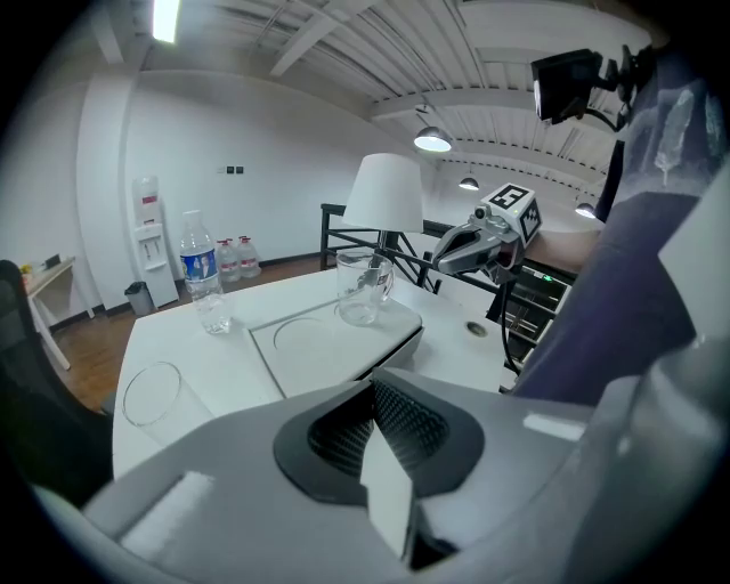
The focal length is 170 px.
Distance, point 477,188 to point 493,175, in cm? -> Around 77.4 cm, point to point.
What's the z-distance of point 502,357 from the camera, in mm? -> 318 mm, roughly.
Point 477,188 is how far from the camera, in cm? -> 306.7 cm from the camera.
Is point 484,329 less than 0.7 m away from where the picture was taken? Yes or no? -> Yes.
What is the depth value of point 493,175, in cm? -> 310.1 cm.
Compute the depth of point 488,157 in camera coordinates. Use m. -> That's 2.745 m.
